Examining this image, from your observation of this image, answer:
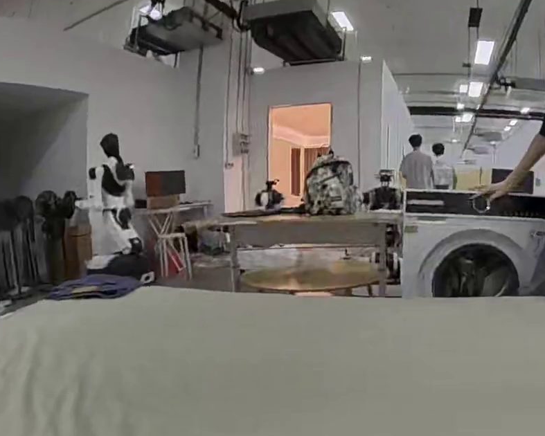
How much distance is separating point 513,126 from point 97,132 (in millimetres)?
7836

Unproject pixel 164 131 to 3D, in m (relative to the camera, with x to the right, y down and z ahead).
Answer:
(-1.768, -1.398, 6.269)

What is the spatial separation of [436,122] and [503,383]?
28.941ft

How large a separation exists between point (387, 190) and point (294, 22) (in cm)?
368.8

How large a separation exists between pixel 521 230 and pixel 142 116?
568.9 centimetres

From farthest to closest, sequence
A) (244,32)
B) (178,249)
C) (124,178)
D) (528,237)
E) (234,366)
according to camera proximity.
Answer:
(244,32), (178,249), (124,178), (528,237), (234,366)

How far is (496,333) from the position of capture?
0.633 m

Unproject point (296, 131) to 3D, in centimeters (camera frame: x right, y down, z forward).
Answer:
(38.1, -158.4, 722.9)

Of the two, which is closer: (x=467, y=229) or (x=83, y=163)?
(x=467, y=229)

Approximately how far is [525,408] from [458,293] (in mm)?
1116

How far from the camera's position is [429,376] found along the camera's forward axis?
19.92 inches

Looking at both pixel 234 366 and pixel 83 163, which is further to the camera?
pixel 83 163

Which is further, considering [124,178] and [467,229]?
[124,178]

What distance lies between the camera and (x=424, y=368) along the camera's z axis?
53.5 centimetres

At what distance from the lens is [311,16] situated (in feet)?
17.102

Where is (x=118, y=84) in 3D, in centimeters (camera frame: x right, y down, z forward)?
(-229.9, -194.5, 543.3)

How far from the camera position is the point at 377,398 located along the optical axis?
0.466 meters

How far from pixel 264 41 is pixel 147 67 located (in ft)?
5.896

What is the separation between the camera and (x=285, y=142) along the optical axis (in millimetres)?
7320

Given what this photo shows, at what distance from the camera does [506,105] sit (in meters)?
7.497

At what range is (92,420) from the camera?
0.473m

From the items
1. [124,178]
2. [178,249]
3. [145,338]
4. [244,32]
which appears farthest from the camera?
[244,32]

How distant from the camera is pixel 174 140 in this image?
6456mm
